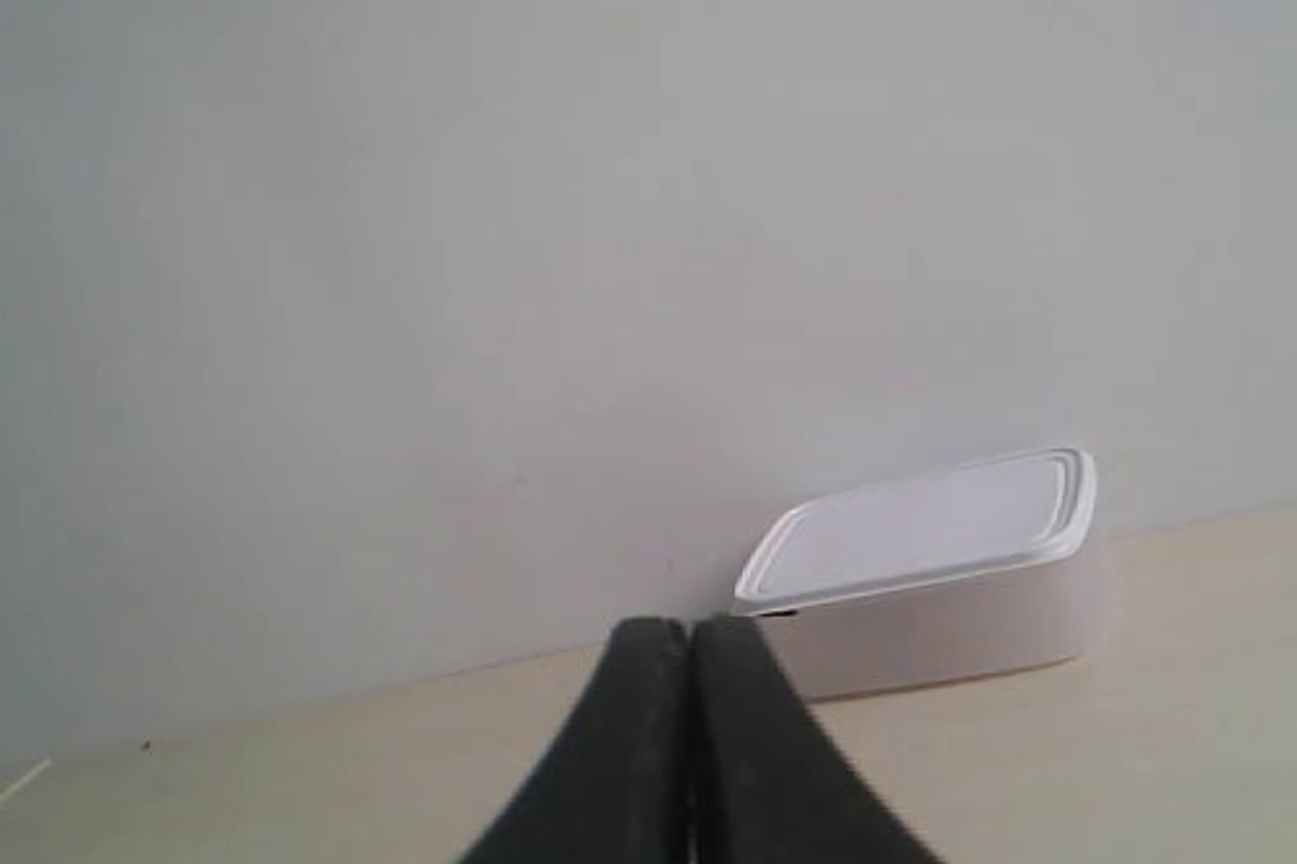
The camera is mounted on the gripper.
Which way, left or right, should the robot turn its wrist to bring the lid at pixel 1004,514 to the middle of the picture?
right
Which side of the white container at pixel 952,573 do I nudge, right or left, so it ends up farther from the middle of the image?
left
